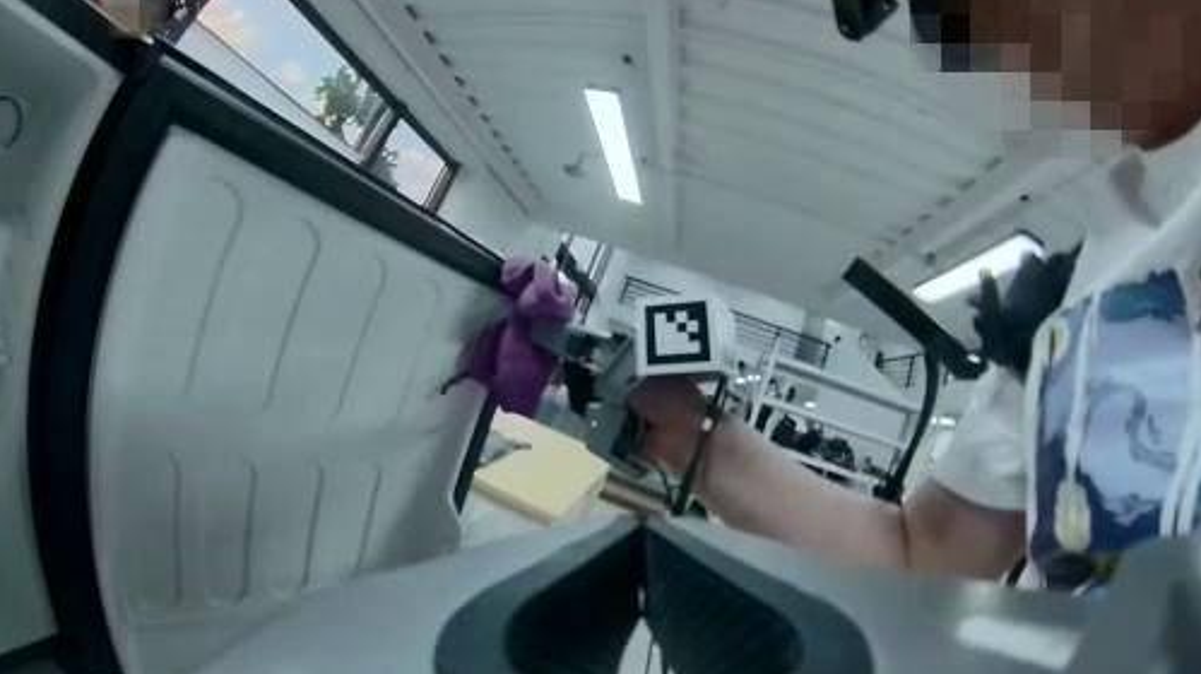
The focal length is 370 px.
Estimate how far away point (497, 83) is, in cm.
225.4
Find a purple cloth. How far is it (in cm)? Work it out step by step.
Location: (501, 362)
Opposite edges: (494, 394), (548, 266)
Span in the image = √((548 - 494)² + (394 - 266)²) = 139 px
Physical span ≈ 13.8 cm
Distance from the camera = focal length × physical span / span in the image = 370 × 13.8 / 139 = 36.7 cm
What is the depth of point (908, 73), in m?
1.17
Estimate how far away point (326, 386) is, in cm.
21.0
